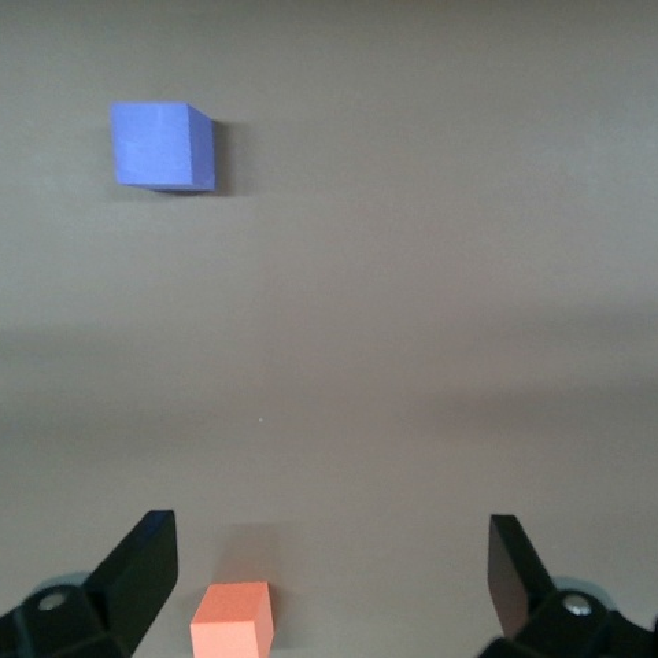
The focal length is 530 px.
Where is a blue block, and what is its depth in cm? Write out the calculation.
Location: (163, 140)
Edges: (113, 145), (213, 145)
Apparent size = 213 - 113 = 100 px
Actual size: about 7.8 cm
Depth = focal length * actual size / apparent size = 530 * 7.8 / 100 = 41.3 cm
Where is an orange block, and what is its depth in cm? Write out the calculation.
Location: (233, 627)
Edges: (192, 619), (272, 619)
Apparent size = 272 - 192 = 80 px
Actual size: about 8.0 cm
Depth = focal length * actual size / apparent size = 530 * 8.0 / 80 = 53.0 cm
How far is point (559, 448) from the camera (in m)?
0.513
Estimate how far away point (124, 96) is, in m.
0.454
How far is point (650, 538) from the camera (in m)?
0.531
